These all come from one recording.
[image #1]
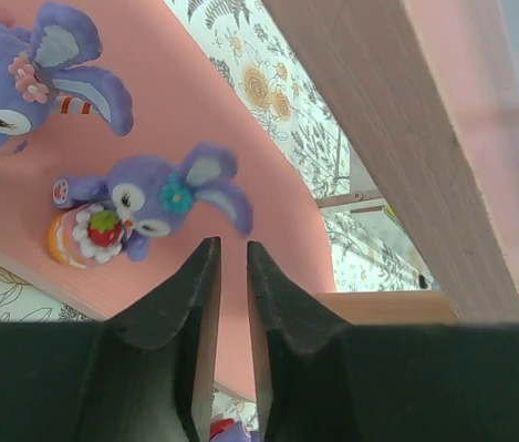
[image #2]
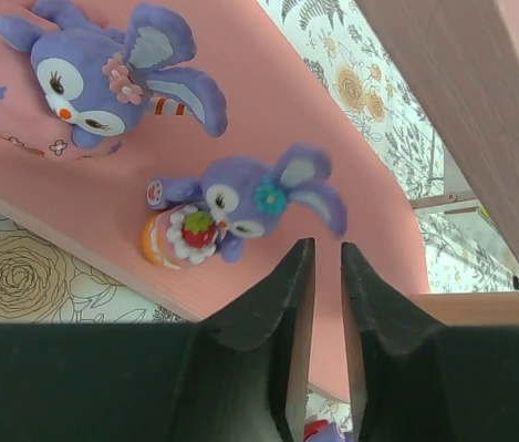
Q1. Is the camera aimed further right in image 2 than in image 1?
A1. no

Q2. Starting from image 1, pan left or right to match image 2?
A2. left

